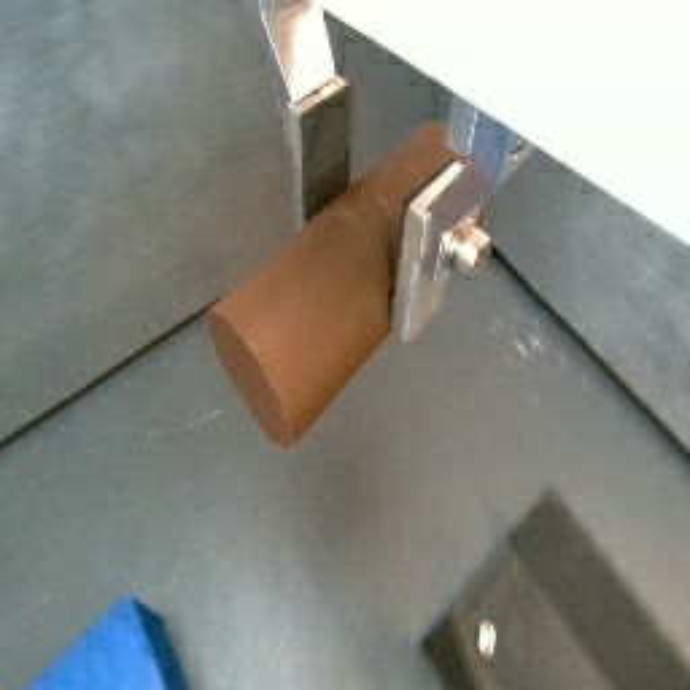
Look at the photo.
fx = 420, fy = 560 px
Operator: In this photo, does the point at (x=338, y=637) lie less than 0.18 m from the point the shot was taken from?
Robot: no
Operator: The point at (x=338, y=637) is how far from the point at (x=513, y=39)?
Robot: 25.8 cm
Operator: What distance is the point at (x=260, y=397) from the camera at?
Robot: 12.8 cm
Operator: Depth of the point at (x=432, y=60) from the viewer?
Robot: 8.1 cm
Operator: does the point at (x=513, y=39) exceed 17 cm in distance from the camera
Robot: no
